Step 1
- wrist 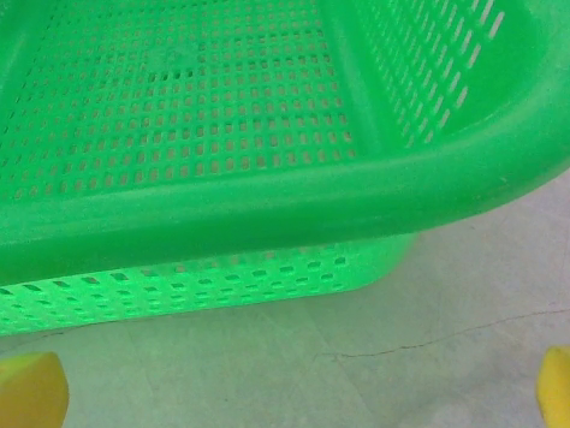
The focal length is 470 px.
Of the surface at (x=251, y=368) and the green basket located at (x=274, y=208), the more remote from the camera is the surface at (x=251, y=368).
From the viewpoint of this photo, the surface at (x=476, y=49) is 13.4 cm away.
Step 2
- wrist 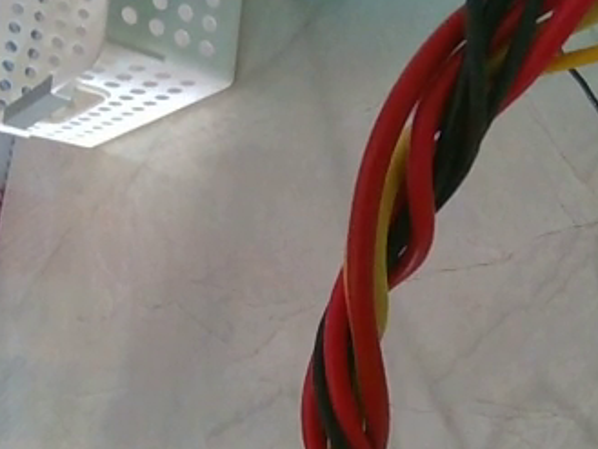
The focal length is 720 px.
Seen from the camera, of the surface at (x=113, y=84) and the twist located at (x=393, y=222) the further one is the surface at (x=113, y=84).
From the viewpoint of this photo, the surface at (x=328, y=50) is 34.8 cm away.
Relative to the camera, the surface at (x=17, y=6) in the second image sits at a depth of 52.8 cm.
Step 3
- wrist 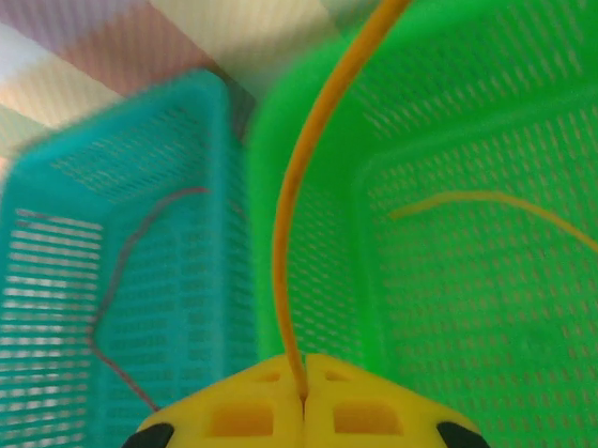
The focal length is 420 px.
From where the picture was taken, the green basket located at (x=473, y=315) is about 26.5 cm away.
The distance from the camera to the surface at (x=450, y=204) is 28.8 cm.
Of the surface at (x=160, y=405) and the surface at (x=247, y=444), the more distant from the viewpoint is the surface at (x=160, y=405).
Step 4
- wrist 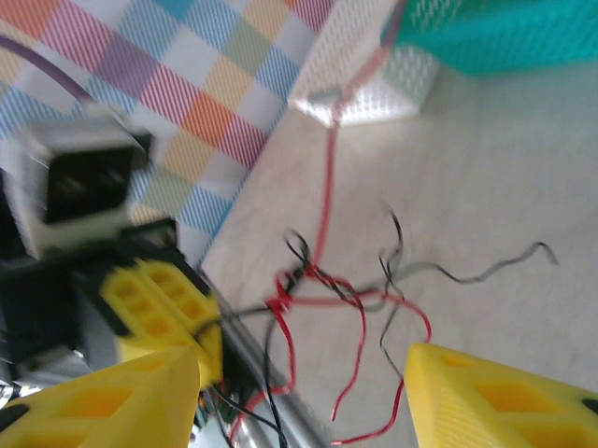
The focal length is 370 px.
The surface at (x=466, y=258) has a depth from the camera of 32.1 cm.
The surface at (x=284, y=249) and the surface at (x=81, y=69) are 48.6 cm apart.
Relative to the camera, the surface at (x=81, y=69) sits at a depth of 64.3 cm.
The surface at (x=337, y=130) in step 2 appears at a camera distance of 33.2 cm.
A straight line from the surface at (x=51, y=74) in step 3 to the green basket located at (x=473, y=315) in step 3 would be 33.3 cm long.
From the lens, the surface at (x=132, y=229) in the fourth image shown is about 21.0 cm away.
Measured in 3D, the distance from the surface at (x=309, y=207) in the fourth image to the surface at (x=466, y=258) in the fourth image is 27.0 cm.
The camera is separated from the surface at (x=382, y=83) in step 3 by 26.2 cm.
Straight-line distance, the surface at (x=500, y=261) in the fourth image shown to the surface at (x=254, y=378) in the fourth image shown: 32.6 cm.
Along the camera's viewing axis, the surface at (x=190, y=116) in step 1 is 22.9 cm out.
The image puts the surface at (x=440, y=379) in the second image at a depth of 25.9 cm.
